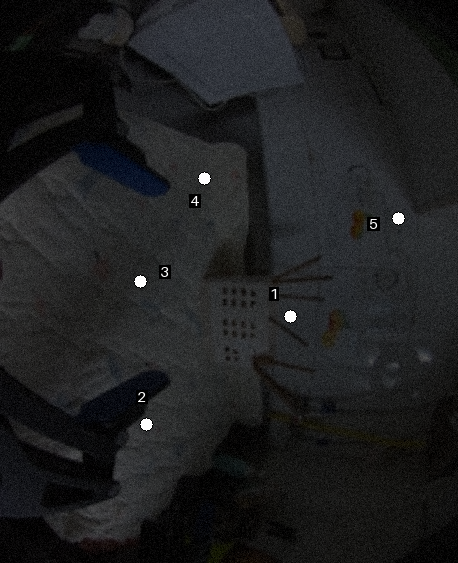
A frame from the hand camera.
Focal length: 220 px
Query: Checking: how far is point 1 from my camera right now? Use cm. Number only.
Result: 51.0
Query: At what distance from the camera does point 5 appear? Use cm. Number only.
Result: 35.5
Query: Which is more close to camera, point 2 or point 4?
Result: point 2
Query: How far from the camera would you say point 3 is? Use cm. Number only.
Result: 29.0
